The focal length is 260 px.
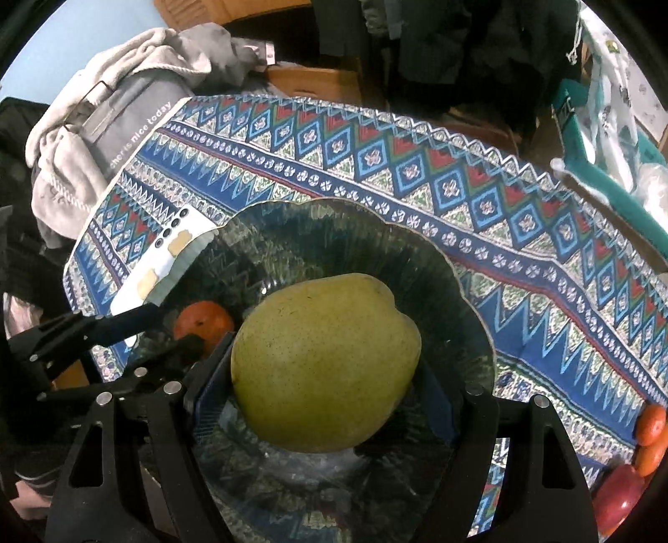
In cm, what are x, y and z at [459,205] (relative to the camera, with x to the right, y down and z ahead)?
(10.8, -5.1, 17.9)

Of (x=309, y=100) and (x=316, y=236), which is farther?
(x=309, y=100)

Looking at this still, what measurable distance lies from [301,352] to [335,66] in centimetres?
72.7

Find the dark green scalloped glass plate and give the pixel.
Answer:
(438,306)

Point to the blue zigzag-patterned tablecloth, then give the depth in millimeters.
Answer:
(522, 234), 150 millimeters

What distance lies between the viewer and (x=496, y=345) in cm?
12.8

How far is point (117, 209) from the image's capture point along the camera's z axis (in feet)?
0.956

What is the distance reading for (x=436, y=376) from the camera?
7.6cm

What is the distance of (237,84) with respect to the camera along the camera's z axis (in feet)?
1.803

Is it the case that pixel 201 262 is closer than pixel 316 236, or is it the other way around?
pixel 316 236

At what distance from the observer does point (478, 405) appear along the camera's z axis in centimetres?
6.0

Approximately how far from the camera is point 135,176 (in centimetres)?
29.8

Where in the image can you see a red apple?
(618, 497)

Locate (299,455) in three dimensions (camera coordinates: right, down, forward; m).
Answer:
(-0.017, 0.130, 0.147)

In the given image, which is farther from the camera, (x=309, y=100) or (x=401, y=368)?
(x=309, y=100)

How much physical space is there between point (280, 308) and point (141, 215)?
1.022 feet

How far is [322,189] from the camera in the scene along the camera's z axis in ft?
0.728

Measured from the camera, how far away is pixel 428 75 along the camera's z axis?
0.294 m

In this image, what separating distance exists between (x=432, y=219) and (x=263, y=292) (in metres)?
0.148

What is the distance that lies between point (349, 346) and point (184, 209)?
10.13 inches

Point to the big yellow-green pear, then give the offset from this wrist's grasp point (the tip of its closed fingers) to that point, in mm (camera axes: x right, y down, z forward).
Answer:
(326, 368), offset (0, -7, -56)
